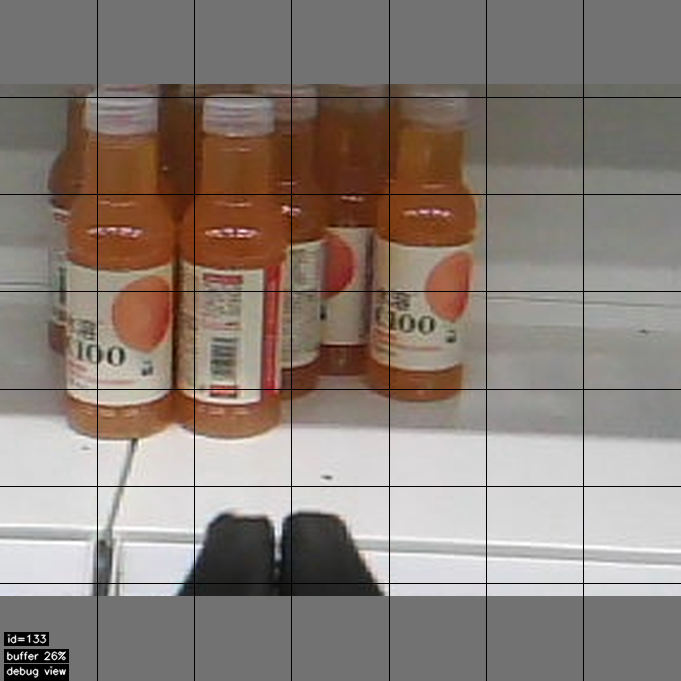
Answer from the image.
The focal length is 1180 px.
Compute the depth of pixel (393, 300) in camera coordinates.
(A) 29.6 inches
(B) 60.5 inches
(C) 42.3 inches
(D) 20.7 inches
(A)

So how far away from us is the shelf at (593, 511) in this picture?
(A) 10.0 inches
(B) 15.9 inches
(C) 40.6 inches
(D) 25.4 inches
(D)

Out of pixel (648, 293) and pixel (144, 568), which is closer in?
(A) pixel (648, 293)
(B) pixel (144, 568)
(B)

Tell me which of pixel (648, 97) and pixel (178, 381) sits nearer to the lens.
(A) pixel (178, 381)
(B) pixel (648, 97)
(A)

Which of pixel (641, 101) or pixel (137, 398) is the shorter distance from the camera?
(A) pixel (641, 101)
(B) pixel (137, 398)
(B)

